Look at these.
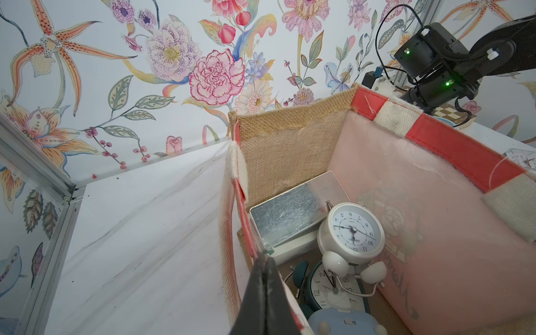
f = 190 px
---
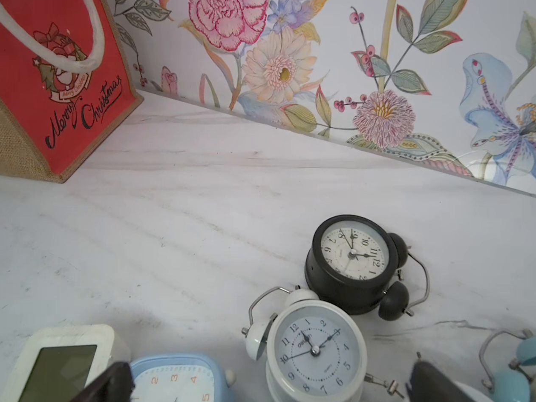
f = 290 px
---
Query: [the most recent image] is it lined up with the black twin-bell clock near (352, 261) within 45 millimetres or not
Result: No.
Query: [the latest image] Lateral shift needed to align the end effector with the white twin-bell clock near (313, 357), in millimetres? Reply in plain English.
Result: Seen from the wrist camera, the white twin-bell clock near (313, 357) is offset from the fingertips by 33 millimetres right.
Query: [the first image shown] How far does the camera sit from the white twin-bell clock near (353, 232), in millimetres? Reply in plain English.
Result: From the lens, the white twin-bell clock near (353, 232) is about 233 millimetres away.
